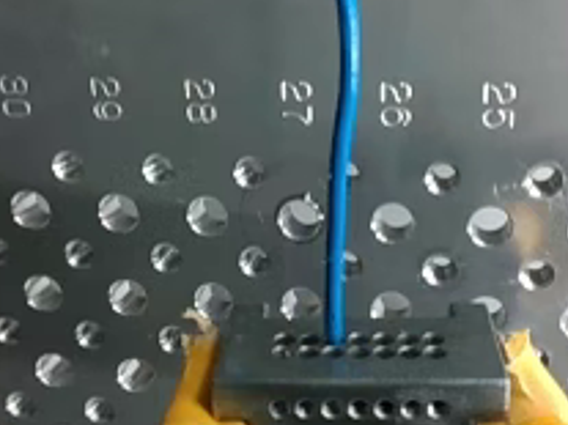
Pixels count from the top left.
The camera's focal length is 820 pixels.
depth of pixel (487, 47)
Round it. 6 inches
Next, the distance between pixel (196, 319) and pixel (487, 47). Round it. 3 inches
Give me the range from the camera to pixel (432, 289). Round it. 7 inches
